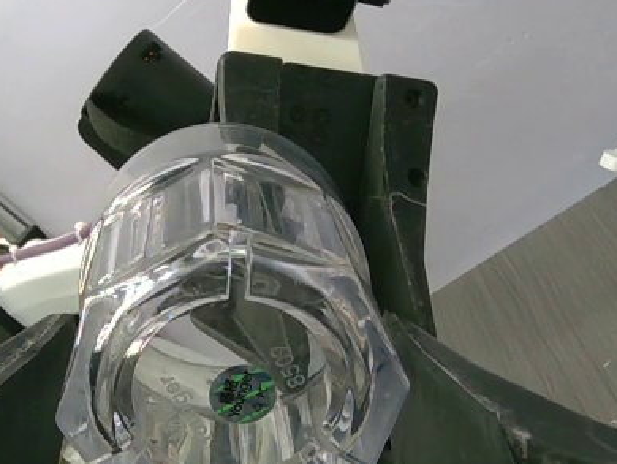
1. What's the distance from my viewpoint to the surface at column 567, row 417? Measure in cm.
8.9 centimeters
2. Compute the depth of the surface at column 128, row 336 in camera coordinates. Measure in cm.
11.7 centimeters
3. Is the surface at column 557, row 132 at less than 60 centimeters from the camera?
Nope
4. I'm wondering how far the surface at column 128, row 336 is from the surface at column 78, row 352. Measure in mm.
11 millimeters
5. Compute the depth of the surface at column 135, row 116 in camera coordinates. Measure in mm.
292 millimeters
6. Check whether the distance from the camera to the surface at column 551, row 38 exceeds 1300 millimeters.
Nope
